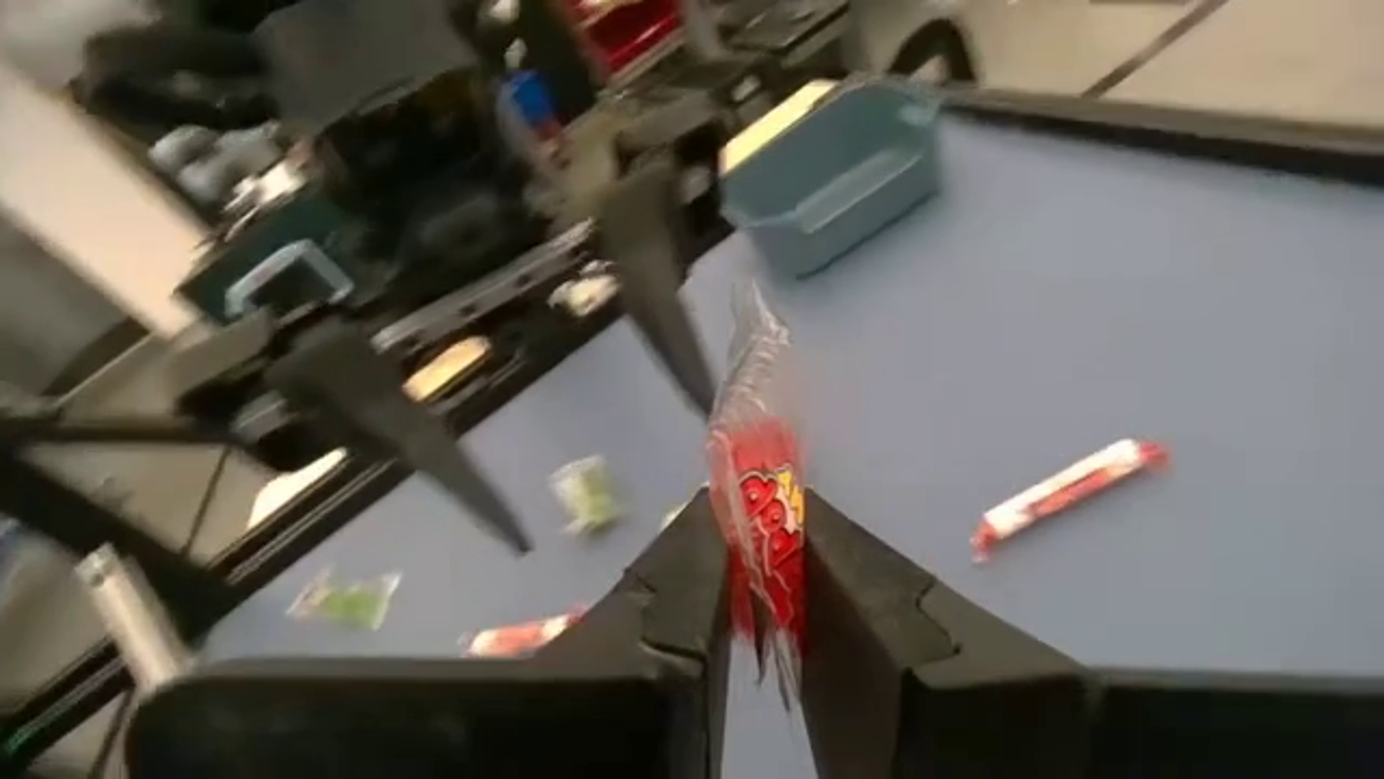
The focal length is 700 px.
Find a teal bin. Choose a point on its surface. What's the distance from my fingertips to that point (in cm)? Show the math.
Where the fingertips would meet: at (764, 511), depth ≈ 10.9 cm
Teal bin: at (837, 176), depth ≈ 54.9 cm
Forward = object depth - fingertip depth = 54.9 - 10.9 = 44.0 cm
Right of the fingertips ≈ 10.0 cm
Down from the fingertips ≈ -18.7 cm
Distance = √(forward² + right² + down²) = √(44.0² + 10.0² + (-18.7)²) = 48.8 cm
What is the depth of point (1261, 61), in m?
1.752
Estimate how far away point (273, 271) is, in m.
2.224
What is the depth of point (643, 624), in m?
0.064
